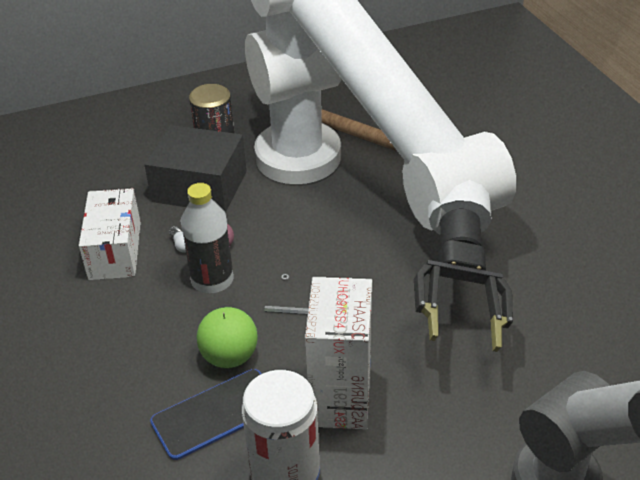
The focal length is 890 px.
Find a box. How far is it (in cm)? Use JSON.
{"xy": [340, 350], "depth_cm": 99.8}
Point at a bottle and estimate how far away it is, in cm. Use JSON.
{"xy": [206, 241], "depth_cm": 120.8}
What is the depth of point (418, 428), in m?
1.093
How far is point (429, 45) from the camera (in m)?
1.772
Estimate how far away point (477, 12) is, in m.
1.867
